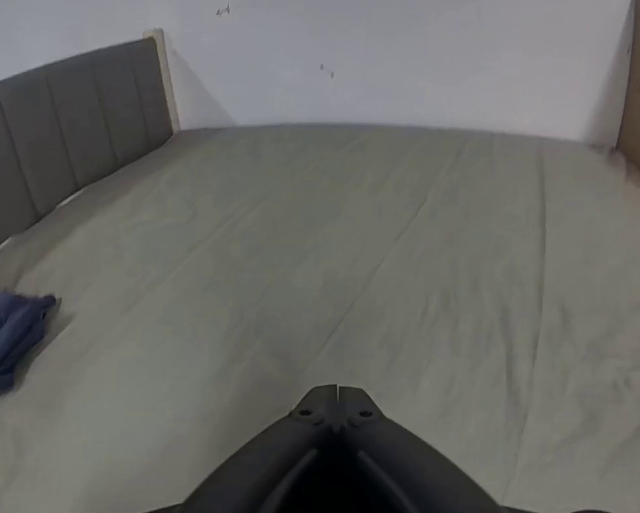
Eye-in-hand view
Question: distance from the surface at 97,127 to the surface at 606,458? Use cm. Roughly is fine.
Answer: 122 centimetres

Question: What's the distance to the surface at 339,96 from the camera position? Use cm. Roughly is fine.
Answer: 106 centimetres

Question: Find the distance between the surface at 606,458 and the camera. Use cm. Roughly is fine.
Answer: 24 centimetres

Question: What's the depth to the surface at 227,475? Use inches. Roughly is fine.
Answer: 3 inches

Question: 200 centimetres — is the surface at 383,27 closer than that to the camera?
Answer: yes

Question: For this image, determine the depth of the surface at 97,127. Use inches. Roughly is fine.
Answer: 35 inches

